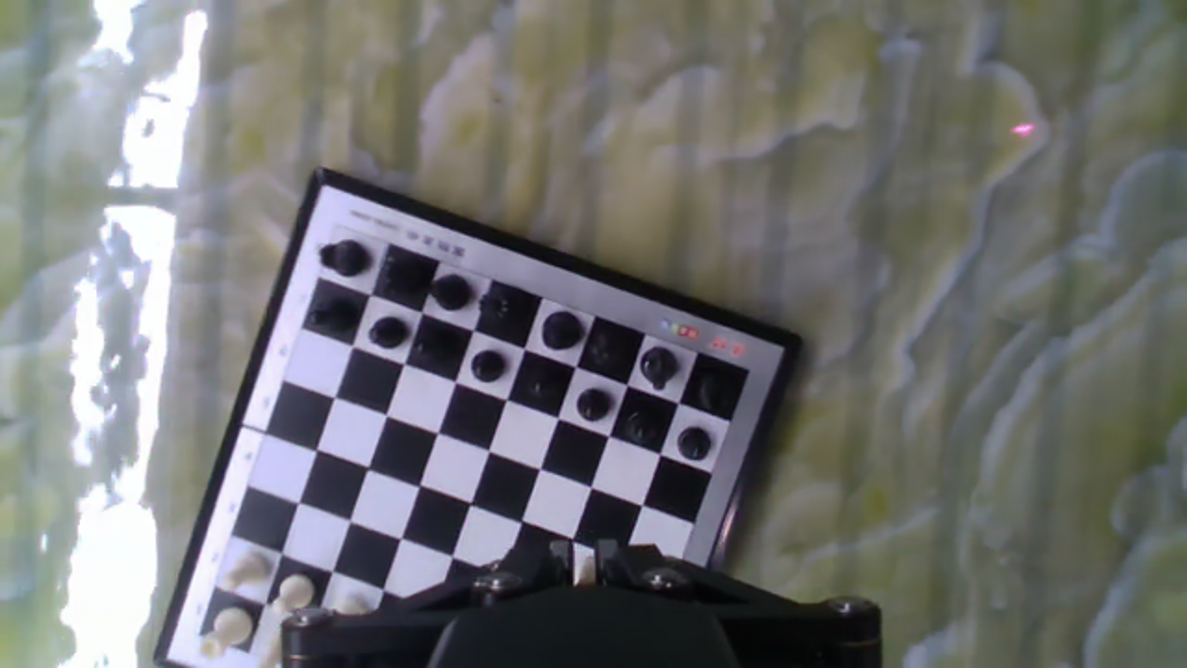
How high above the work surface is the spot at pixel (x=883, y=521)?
0.0 cm.
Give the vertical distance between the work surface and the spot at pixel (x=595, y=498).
1.5 cm.
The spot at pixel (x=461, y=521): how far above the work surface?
1.6 cm.
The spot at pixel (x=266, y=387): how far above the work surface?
1.5 cm.
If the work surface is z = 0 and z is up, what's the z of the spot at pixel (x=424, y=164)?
0.0 cm.
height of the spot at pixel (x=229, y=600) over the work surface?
1.7 cm.
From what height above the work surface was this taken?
35.3 cm.
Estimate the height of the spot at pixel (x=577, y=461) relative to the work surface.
1.5 cm.
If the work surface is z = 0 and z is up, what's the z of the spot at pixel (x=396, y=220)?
1.6 cm.
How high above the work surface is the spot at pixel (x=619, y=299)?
1.5 cm.
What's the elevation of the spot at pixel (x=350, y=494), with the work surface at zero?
1.7 cm.
